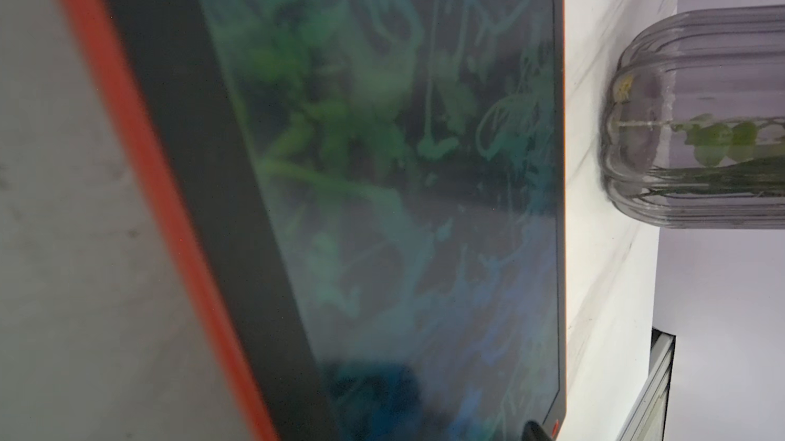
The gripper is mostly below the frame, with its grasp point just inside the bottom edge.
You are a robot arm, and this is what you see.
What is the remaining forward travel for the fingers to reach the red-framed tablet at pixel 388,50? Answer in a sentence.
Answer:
Looking down the gripper's axis, the fingertips are behind the red-framed tablet at pixel 388,50 by 1.1 centimetres.
